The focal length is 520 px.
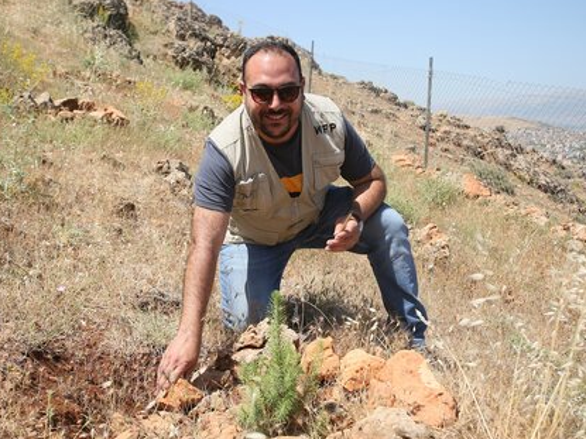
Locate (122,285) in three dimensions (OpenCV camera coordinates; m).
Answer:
(-1.00, 0.39, 2.98)

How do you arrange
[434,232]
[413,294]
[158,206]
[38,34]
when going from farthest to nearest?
[38,34], [434,232], [158,206], [413,294]

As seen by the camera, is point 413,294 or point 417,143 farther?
point 417,143

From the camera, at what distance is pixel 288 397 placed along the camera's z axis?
1.93 meters

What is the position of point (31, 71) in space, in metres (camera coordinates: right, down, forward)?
(-3.66, -2.08, 7.16)

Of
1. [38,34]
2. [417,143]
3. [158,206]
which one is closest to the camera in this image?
[158,206]

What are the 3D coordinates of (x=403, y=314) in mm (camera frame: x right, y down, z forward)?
(663, 572, 3146)

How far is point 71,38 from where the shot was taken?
9676 millimetres

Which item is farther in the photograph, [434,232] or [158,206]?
[434,232]

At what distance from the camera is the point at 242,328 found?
2.87 m

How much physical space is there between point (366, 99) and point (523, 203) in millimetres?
10937

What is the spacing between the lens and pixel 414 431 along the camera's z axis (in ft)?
5.83

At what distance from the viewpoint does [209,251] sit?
7.92 feet

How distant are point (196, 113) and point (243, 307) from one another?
5598mm

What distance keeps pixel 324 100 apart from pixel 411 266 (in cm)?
115

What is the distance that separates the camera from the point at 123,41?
36.4 feet

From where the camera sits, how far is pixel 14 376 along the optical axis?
199 cm

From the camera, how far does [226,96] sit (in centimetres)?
1064

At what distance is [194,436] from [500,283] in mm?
3669

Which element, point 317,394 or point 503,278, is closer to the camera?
point 317,394

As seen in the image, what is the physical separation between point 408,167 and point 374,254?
6.24m

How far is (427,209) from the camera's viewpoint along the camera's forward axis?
682 cm

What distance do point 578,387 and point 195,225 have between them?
5.55ft
